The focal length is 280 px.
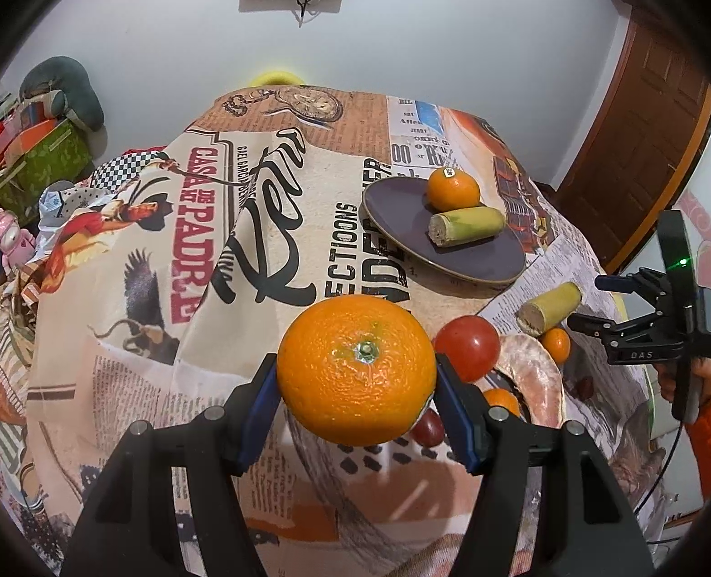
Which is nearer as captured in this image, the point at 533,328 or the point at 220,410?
the point at 220,410

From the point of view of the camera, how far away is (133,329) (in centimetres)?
16.1

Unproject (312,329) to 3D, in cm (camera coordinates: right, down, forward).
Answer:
(-1.5, 1.4, 9.7)

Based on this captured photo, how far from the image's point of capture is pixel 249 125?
1.124 feet

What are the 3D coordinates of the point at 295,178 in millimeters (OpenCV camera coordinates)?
(-70, -127, 300)

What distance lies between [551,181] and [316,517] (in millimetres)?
2548

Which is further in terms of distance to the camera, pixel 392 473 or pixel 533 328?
pixel 533 328

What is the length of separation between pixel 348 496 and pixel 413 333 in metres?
0.109

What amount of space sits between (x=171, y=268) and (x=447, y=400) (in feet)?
0.711

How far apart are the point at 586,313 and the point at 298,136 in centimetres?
44.2

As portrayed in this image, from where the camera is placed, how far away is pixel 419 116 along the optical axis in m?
0.476

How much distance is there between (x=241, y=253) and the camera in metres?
0.205

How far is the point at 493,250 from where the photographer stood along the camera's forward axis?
0.286 metres

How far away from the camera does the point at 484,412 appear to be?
0.074 m

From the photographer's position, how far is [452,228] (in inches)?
9.62

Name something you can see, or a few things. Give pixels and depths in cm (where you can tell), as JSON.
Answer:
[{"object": "dark plate", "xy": [403, 222], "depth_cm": 28.1}, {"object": "printed tablecloth", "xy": [153, 267], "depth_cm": 18.3}, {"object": "wooden door", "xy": [638, 131]}]

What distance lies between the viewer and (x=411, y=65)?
38.34 inches

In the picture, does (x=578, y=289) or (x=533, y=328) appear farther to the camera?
(x=578, y=289)
